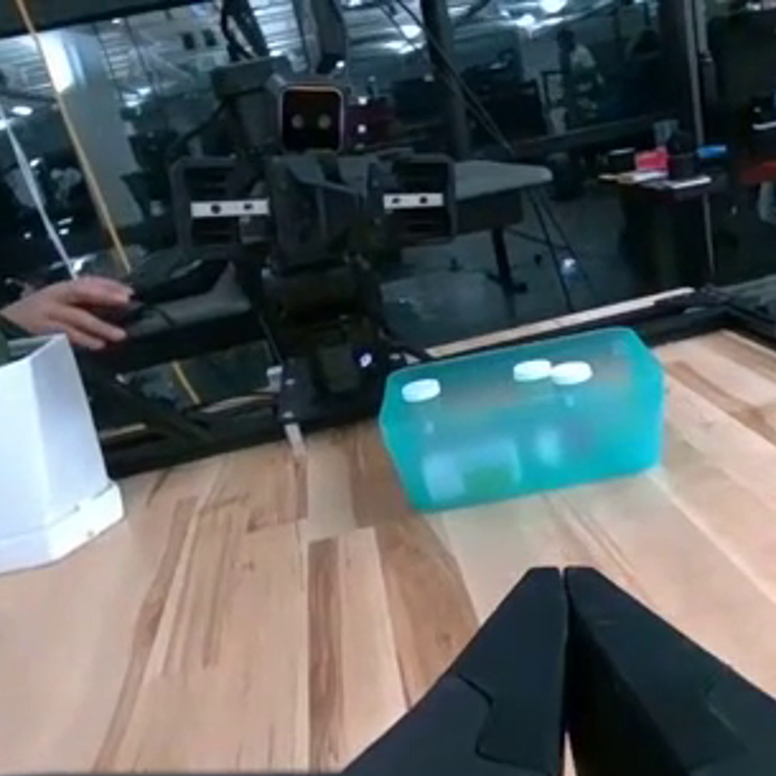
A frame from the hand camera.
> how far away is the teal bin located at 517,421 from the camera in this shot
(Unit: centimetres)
Its depth is about 51.0 centimetres.
